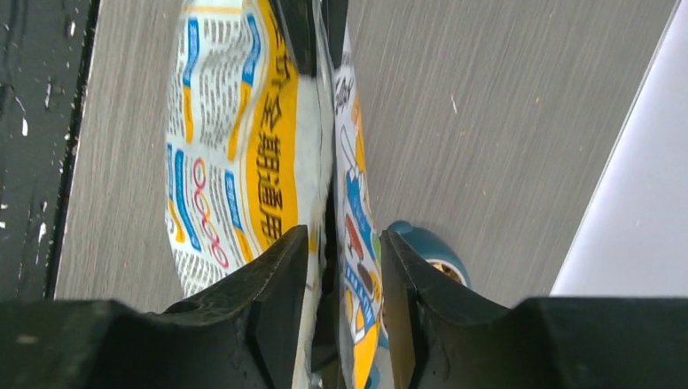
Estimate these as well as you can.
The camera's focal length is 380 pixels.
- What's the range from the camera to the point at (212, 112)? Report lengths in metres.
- about 0.200 m
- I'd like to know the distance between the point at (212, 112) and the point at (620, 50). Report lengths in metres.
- about 0.610 m
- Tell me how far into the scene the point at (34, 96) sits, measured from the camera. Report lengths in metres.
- about 0.315 m
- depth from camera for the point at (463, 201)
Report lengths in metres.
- about 0.522 m
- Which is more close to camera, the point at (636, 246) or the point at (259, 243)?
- the point at (259, 243)
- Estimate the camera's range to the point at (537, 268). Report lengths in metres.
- about 0.626 m
